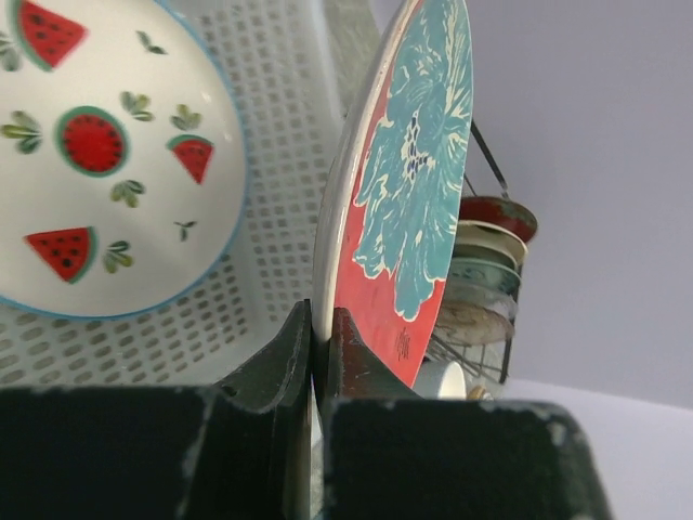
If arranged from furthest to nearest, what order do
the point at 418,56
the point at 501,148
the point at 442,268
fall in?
the point at 501,148 > the point at 442,268 > the point at 418,56

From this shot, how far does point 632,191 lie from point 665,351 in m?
0.380

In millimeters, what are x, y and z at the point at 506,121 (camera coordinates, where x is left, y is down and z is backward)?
(-215, -188, -563)

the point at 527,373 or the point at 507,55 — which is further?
the point at 527,373

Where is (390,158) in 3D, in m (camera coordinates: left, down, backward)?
(-0.020, -0.046, -0.186)

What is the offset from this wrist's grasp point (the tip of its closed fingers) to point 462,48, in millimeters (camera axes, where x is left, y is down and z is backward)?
(-67, -128, -68)

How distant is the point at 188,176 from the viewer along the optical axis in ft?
0.992

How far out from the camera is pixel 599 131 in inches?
20.43

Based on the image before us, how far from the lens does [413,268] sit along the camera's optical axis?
0.269 meters

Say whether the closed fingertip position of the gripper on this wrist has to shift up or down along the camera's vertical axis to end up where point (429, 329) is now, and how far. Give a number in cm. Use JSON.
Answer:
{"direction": "down", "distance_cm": 2.9}

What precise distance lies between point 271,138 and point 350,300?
0.183 meters

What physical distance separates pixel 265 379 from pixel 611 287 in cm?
77.3

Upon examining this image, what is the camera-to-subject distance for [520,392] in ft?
3.387

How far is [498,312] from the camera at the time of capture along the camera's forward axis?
21.93 inches

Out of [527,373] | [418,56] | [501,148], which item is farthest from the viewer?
[527,373]

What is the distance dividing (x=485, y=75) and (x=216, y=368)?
46.5 cm

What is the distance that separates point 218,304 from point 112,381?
0.322 ft

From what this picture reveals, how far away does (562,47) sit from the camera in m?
0.467

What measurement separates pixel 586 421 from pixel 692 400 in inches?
7.81

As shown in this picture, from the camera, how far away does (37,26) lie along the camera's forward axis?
22.7 centimetres

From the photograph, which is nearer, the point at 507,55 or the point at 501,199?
the point at 507,55

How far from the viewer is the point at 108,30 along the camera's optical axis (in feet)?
0.841

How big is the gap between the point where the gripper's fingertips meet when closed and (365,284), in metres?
0.049

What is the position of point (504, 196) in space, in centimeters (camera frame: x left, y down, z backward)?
(-23.3, -9.7, -61.8)

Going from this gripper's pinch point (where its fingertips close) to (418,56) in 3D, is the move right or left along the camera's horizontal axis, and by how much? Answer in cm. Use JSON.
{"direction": "right", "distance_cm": 3.7}

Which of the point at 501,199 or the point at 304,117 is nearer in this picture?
the point at 304,117

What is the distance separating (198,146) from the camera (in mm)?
307
